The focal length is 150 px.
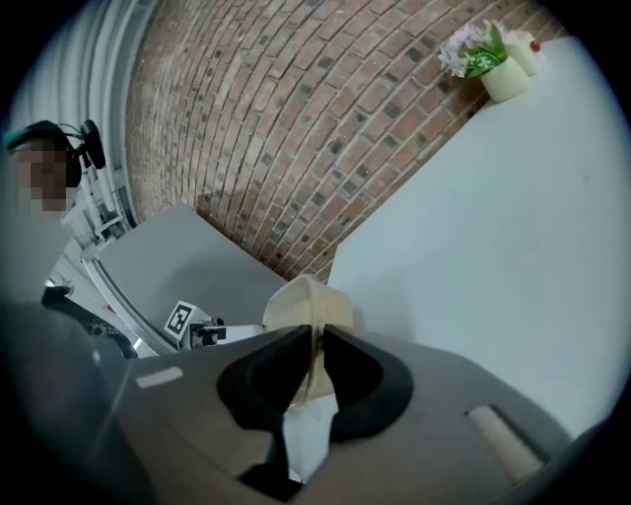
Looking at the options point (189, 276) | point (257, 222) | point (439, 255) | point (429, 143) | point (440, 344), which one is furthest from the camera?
point (257, 222)

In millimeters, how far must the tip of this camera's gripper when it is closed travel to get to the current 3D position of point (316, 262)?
583

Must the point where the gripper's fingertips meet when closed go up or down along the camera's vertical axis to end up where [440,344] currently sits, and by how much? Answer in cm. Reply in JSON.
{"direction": "down", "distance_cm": 4.1}

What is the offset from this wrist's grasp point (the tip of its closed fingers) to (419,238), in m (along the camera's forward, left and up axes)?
(0.120, -0.185, 0.075)

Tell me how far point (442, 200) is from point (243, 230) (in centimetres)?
75.7

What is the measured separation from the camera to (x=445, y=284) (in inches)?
5.64

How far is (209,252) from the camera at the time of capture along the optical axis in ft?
1.839

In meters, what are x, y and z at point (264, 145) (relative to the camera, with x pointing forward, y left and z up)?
(0.428, 0.174, 0.358)

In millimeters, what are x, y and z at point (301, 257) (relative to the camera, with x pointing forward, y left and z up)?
(696, 70, -32)

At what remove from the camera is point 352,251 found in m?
0.432

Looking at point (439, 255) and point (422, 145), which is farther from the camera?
point (422, 145)

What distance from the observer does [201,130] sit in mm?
418

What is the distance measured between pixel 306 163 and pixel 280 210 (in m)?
0.210

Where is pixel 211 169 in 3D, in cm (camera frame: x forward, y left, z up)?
(52.3, 45.7, 35.8)

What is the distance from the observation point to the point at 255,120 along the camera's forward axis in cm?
37.9

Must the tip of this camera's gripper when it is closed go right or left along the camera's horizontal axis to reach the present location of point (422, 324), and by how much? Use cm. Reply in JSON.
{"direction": "right", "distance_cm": 13.0}

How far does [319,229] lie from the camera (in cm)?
57.8

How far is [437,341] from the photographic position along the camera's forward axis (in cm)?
11.3

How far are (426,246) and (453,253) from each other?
52 millimetres

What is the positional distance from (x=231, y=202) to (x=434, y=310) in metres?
0.758

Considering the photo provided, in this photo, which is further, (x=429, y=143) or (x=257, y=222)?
(x=257, y=222)

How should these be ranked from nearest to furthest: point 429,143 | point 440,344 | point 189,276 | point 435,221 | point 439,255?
point 440,344 < point 439,255 < point 435,221 < point 429,143 < point 189,276

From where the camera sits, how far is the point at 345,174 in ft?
1.413

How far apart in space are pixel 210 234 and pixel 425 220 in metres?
0.787

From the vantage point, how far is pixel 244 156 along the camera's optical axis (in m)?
0.464

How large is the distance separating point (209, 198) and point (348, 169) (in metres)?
0.660
